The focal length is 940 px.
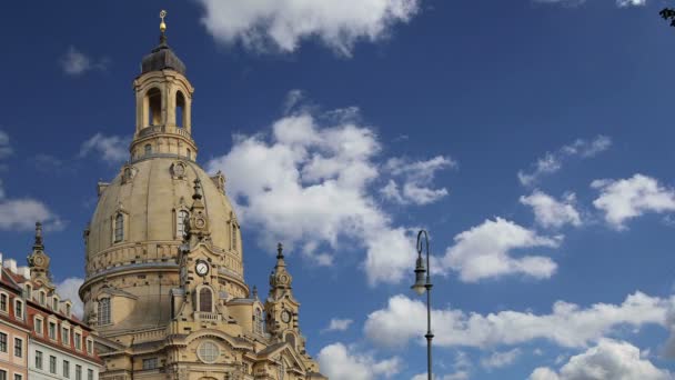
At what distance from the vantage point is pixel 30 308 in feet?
192

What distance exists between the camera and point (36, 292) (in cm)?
6284

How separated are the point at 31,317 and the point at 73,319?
758 centimetres

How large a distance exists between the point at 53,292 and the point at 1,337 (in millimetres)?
12548

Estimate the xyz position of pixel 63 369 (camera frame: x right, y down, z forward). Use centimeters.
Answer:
(-1773, 1162, 6106)

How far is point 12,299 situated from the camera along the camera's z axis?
184ft

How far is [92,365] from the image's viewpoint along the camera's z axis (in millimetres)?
65000

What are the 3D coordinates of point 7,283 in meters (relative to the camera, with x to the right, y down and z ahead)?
(-19.70, 5.60, 56.22)

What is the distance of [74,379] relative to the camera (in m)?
62.5

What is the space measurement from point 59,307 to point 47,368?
892 centimetres

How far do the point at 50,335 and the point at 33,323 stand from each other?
6.92ft

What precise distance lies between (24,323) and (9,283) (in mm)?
2890

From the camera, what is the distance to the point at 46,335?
59375 mm

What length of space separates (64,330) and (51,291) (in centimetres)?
524

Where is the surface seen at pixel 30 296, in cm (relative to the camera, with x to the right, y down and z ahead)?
(-1973, 681, 6056)

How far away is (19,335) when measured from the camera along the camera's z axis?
55.9m

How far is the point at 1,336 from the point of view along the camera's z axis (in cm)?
5412

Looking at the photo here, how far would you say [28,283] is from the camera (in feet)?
199
